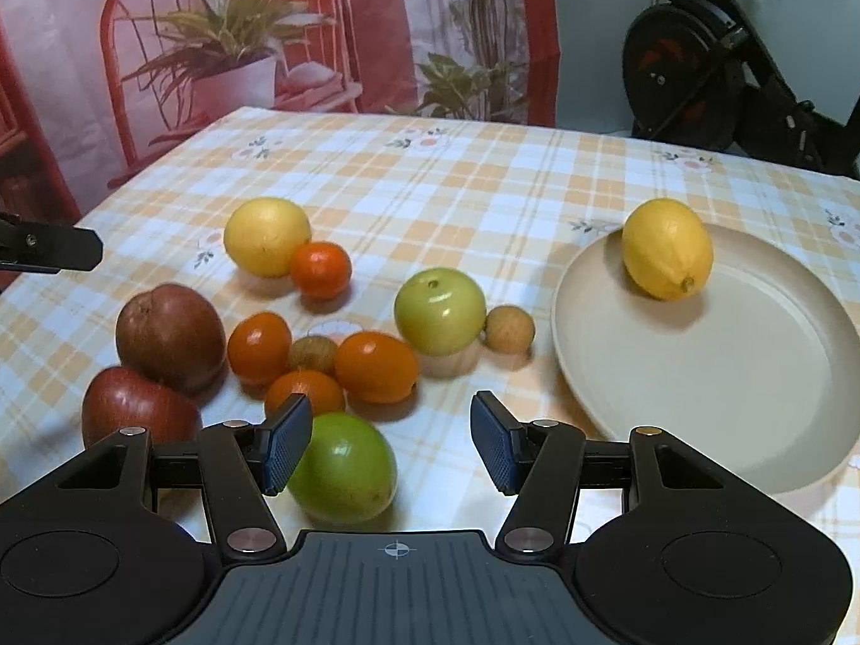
**Question:** Putting the small orange at 319,267 into the spot the lemon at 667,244 currently occupies means moving it which way in the image, right or left?
**Answer:** right

**Question:** If the robot grabbed the lemon when it meant to grab the small orange at 319,267, did it err to the left or right?
**Answer:** right

